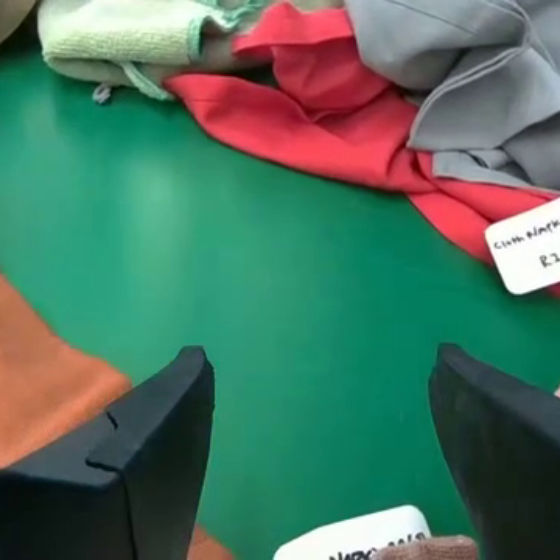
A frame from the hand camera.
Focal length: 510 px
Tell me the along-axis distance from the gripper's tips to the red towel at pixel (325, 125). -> 0.207 m
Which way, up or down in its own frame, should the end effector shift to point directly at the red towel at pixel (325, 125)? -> Up
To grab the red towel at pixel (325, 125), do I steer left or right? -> Right
